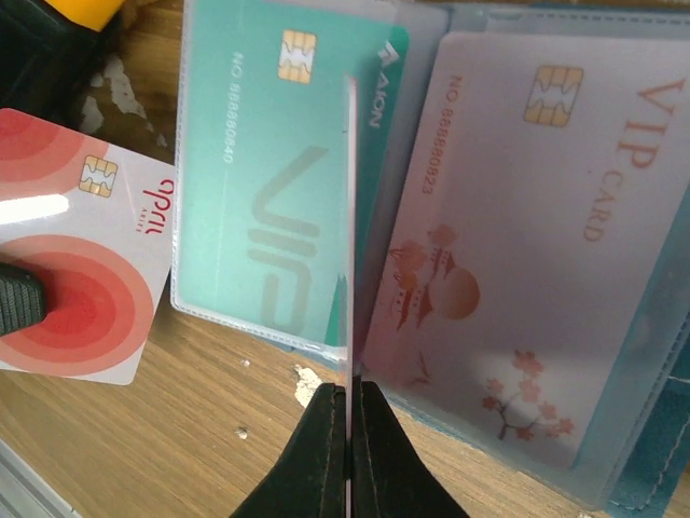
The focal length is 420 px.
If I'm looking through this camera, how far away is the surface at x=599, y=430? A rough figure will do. 3 inches
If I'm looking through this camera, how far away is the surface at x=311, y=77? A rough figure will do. 4 inches
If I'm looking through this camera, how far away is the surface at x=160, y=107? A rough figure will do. 6 inches
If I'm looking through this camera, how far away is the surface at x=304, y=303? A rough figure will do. 5 inches
